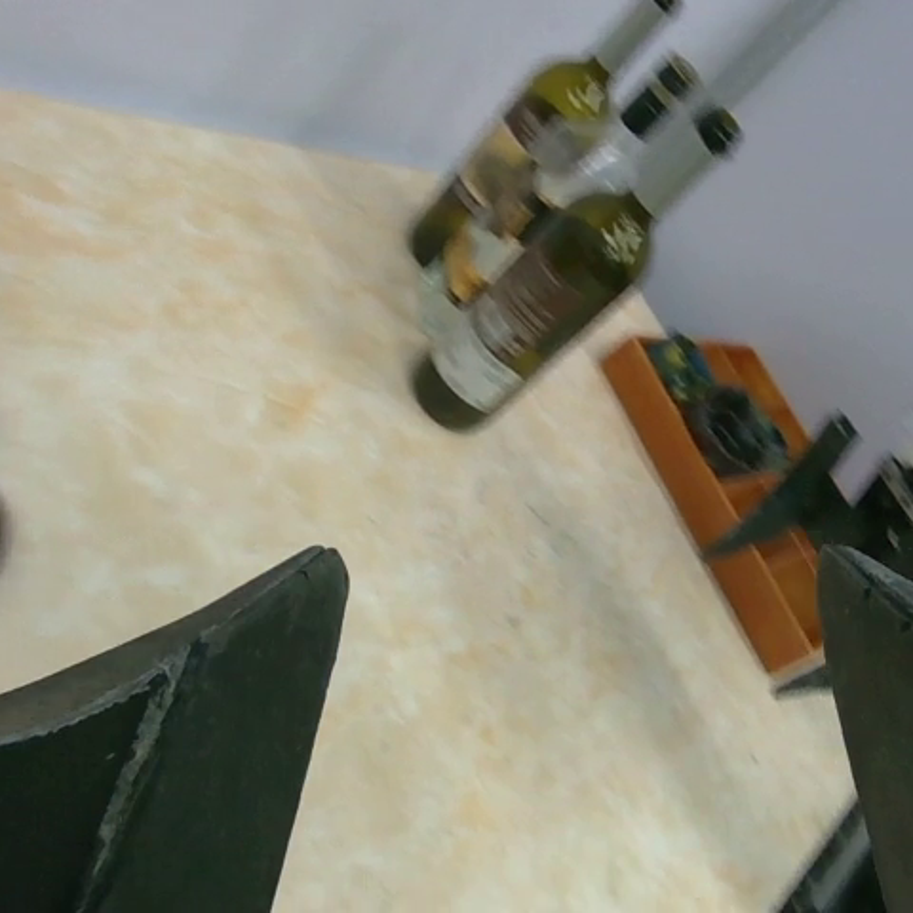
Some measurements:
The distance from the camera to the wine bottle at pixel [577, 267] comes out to 52.2 cm.
